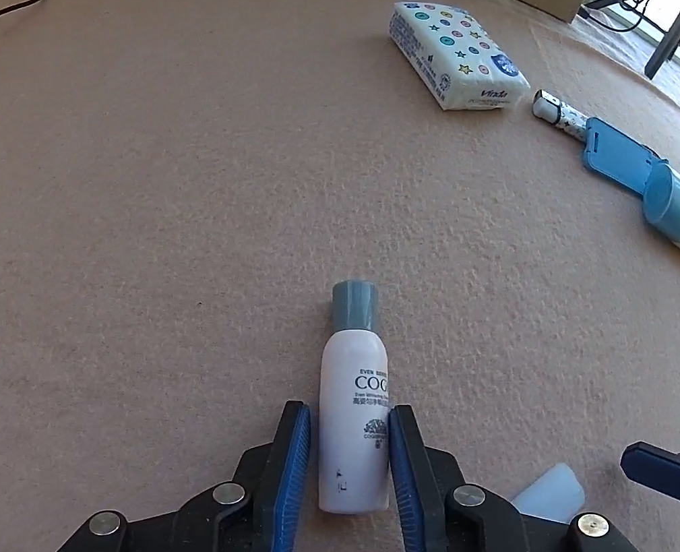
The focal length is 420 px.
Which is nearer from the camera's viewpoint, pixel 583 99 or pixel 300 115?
pixel 300 115

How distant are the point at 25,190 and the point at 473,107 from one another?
0.222m

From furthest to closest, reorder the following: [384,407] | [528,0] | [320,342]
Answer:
[528,0] > [320,342] > [384,407]

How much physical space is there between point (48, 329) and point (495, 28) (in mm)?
344

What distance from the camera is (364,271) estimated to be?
0.153 m

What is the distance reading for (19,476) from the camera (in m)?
0.096

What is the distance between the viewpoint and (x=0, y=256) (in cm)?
12.6

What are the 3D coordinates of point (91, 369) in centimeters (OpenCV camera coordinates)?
(-8.3, 3.0, 11.8)

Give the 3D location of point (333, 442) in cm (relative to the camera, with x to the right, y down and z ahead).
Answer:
(-0.2, 4.7, 11.0)

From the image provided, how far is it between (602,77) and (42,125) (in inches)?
16.23

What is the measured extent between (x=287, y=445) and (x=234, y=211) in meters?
0.092

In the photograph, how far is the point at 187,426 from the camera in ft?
0.387

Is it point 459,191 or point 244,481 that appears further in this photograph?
point 459,191

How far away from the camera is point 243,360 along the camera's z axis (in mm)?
130

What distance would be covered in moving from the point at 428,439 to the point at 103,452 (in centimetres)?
10.8

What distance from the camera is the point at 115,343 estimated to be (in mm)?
124

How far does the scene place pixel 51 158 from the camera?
0.485 feet

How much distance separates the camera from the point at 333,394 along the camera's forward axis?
0.115 m

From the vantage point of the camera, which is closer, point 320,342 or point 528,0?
point 320,342

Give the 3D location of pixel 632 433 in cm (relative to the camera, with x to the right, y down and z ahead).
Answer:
(13.5, 7.0, 14.6)

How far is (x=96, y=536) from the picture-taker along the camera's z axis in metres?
0.058

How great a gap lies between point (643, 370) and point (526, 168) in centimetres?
12.1

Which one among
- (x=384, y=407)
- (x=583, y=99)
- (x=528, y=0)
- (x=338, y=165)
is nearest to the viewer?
(x=384, y=407)
